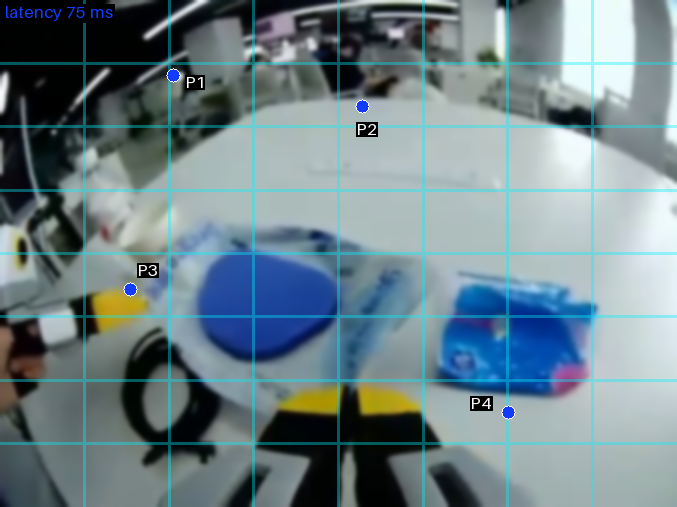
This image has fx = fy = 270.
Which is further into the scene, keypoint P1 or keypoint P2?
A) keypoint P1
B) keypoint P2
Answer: A) keypoint P1
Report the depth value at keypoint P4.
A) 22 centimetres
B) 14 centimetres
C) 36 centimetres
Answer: B) 14 centimetres
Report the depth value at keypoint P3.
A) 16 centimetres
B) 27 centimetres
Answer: B) 27 centimetres
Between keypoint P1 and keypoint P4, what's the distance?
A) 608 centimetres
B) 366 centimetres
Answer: A) 608 centimetres
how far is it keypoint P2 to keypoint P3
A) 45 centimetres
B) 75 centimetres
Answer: B) 75 centimetres
